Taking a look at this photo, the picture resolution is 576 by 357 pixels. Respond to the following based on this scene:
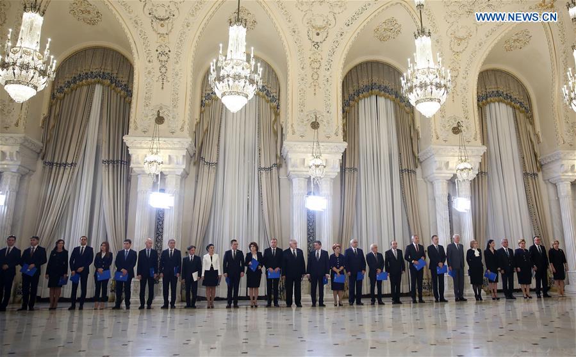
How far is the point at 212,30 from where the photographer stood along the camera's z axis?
1102 centimetres

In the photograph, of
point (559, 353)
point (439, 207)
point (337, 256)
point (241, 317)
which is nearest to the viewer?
point (559, 353)

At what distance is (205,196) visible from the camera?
11.0 m

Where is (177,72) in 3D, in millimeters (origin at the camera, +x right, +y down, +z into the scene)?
(-2701, -2592, 10492)

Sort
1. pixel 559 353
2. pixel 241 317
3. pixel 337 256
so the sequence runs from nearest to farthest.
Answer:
pixel 559 353, pixel 241 317, pixel 337 256

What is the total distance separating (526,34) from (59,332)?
12.7 meters

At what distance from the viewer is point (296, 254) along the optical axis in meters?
9.10

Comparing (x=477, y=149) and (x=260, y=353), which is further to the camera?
(x=477, y=149)

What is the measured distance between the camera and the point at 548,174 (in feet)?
39.7

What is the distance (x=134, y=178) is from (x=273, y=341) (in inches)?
297

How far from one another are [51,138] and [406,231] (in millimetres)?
9555

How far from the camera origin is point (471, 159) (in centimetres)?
1088

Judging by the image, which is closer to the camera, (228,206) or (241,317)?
(241,317)

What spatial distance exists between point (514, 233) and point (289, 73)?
7507 mm

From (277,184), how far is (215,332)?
6247mm

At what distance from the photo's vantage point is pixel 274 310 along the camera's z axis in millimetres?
8047

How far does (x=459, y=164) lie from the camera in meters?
10.4

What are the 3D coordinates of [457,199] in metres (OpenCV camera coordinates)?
(4.16, 0.52, 10.59)

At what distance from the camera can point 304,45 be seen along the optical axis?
1093 centimetres

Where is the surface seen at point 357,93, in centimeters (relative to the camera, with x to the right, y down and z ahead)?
(197, -243, 1229)

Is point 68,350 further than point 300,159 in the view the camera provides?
No

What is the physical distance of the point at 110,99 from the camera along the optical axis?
450 inches

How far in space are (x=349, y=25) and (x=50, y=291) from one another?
29.9 ft
